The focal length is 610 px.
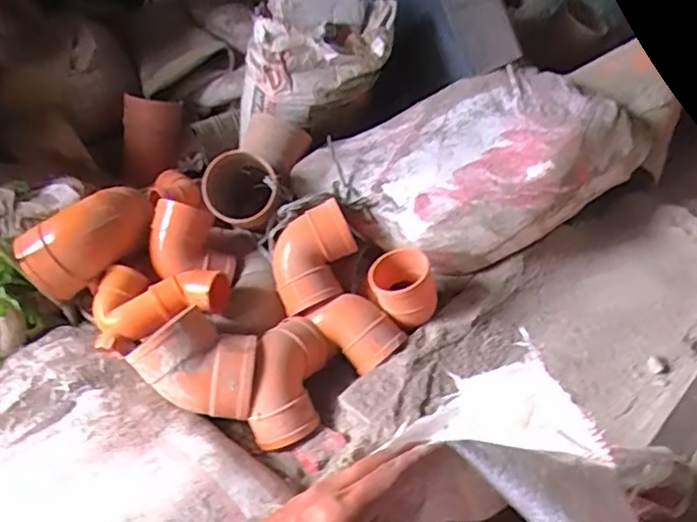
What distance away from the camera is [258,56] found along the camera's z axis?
105.6 centimetres

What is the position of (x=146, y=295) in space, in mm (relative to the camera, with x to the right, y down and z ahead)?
(-303, 52, 910)

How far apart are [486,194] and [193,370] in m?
0.511

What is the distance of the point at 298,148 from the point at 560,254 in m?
0.494

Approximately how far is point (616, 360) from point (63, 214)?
2.819 feet

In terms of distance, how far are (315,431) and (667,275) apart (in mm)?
637

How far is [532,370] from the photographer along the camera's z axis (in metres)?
0.545

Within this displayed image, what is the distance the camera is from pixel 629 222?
3.687ft

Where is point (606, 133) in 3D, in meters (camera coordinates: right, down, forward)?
(0.442, -0.219, 1.042)

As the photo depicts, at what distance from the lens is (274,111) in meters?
1.125

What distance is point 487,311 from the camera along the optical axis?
3.078 feet

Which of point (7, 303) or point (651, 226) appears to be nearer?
point (7, 303)

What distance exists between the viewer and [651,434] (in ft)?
2.471

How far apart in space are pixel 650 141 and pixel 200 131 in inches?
34.63

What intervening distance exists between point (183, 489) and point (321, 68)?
2.476 ft

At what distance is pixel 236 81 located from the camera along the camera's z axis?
1313 millimetres

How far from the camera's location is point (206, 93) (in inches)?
51.81

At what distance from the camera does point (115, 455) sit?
76.2 cm

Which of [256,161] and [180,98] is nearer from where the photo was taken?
[256,161]

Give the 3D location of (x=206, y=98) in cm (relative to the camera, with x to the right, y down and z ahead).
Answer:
(-30.9, -35.4, 132.1)

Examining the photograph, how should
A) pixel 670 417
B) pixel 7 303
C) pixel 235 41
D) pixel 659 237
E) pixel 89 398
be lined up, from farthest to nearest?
pixel 235 41
pixel 659 237
pixel 7 303
pixel 89 398
pixel 670 417

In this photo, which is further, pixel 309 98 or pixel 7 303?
pixel 309 98

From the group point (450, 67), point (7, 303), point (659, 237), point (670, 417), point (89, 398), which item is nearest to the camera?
point (670, 417)
